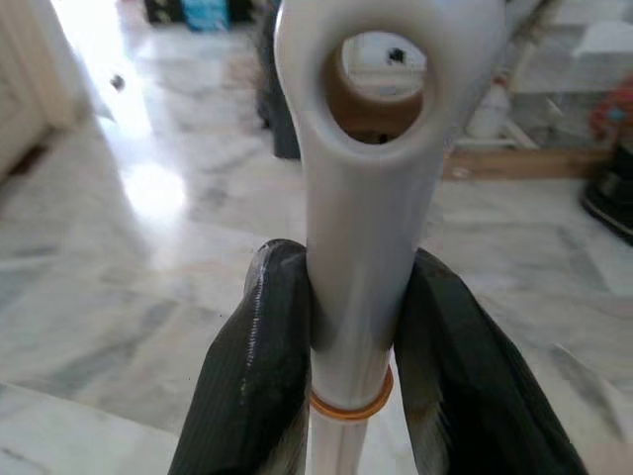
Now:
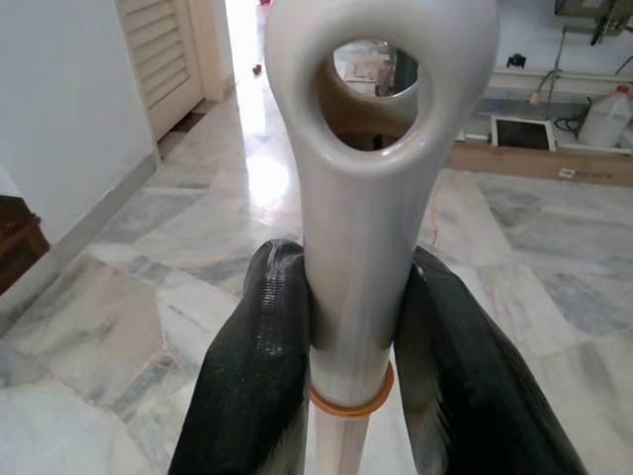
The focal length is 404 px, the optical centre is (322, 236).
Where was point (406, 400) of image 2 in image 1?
on the gripper
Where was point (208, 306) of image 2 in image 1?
[60, 434]
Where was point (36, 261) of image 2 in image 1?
out of view
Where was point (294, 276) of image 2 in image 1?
on the gripper
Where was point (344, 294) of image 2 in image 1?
moved
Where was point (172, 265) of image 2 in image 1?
[7, 380]
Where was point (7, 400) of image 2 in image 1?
out of view
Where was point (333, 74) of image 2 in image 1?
on the gripper
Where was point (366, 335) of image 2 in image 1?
on the gripper
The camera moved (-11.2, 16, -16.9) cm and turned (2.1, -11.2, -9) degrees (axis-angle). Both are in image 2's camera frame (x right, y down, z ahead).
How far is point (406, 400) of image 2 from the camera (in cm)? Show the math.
Same point in image 1: it moves with the camera, so can't triangulate
Depth by eye ≈ 8.1 cm
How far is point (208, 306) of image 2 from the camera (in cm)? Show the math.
Same point in image 1: (60, 434)
Lens distortion: small
Corrected for the turn = (60, 434) rotated by (-2.1, 11.2, 9) degrees = (132, 397)
Shift in y = 397 - 306 = 91 px
Pixels from centre = 397 - 236 = 161 px
Depth = (focal length * move down - pixels from centre * move ahead) / shift = (404 * 16 - 161 * (-16.9)) / 91 = (6464 - (-2720.9)) / 91 = 9184.9 / 91 = 100.9 cm
